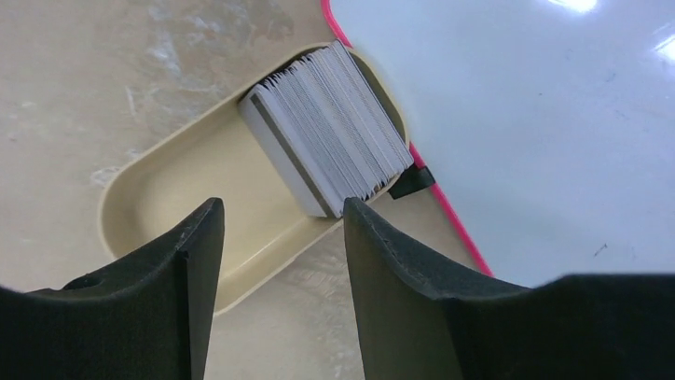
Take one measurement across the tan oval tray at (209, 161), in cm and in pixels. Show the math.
Real span ≈ 11.0 cm
Opposite edges: (198, 118), (293, 258)
Apparent span = √((293 - 198)² + (258 - 118)²) = 169 px
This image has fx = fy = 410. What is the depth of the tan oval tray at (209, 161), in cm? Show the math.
Depth = focal length · real span / apparent span = 410 · 11.0 / 169 = 26.7 cm
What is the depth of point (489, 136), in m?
0.25
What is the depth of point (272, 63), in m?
0.28
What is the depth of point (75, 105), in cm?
25.7
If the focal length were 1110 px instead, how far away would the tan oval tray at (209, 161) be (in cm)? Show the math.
Depth = focal length · real span / apparent span = 1110 · 11.0 / 169 = 72.2 cm
